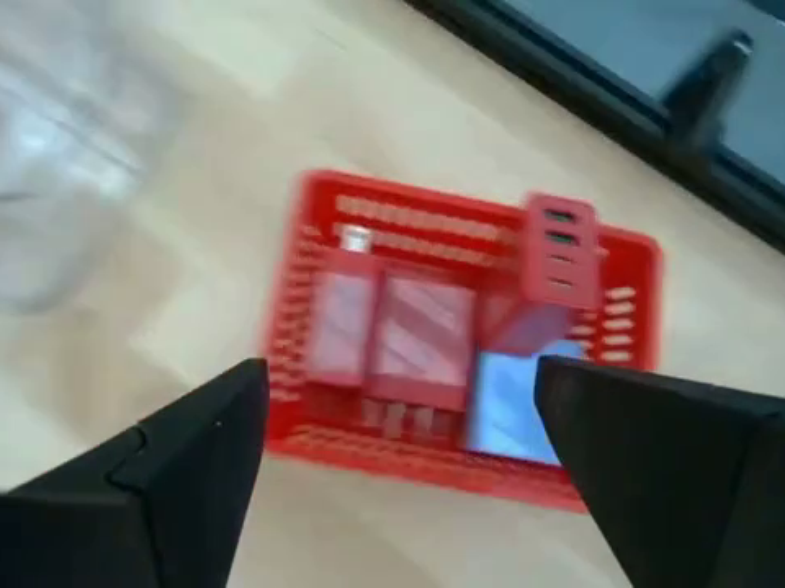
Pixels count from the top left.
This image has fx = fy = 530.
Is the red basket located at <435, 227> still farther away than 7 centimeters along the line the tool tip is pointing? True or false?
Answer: True.
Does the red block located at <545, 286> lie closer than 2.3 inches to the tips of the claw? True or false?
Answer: False.
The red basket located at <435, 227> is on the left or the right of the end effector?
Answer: Right.
